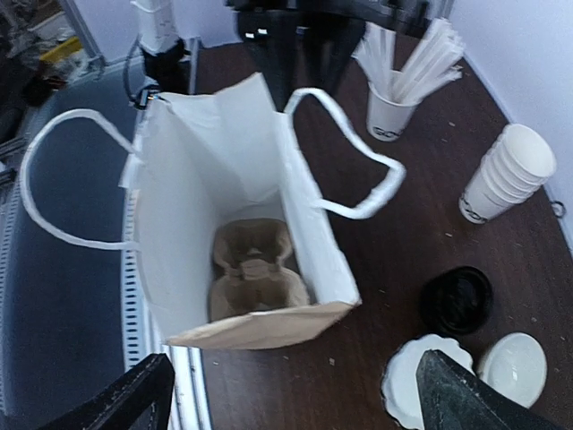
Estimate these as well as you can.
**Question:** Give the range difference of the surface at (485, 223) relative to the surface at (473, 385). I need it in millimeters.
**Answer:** ~393mm

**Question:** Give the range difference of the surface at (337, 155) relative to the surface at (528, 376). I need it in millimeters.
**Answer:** ~218mm

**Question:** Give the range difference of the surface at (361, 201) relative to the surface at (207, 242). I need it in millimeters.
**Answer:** ~146mm

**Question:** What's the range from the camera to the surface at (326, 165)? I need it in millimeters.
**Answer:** ~516mm

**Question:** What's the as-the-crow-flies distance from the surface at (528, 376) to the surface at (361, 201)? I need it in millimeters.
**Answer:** ~395mm

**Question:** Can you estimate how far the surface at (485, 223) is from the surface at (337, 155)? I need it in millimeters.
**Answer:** ~294mm

